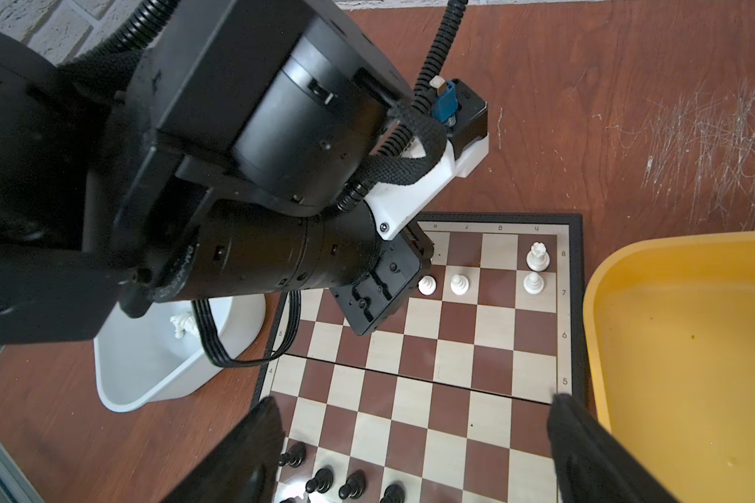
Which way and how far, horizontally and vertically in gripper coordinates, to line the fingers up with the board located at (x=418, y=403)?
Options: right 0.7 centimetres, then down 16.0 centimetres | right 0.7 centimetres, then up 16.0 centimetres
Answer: right 0.7 centimetres, then down 16.0 centimetres
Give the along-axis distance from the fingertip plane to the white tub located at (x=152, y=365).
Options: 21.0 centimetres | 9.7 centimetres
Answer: 21.0 centimetres
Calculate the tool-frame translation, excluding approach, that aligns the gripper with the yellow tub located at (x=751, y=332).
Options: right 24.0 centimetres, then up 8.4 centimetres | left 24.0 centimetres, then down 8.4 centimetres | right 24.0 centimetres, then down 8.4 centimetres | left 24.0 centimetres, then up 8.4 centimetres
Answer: right 24.0 centimetres, then down 8.4 centimetres
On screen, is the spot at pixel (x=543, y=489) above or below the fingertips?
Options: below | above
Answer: below
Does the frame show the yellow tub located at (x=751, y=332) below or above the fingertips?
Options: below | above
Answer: above
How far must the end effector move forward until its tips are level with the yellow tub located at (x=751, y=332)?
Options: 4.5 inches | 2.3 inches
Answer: 4.5 inches
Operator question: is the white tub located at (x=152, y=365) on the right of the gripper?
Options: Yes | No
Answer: No
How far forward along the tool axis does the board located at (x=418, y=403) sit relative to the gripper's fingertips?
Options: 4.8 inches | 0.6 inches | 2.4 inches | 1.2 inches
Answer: 4.8 inches
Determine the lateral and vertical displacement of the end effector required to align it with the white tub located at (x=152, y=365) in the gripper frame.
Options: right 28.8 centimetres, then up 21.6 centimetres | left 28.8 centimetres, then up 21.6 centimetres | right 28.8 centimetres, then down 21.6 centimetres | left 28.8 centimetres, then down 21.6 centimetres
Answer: left 28.8 centimetres, then down 21.6 centimetres
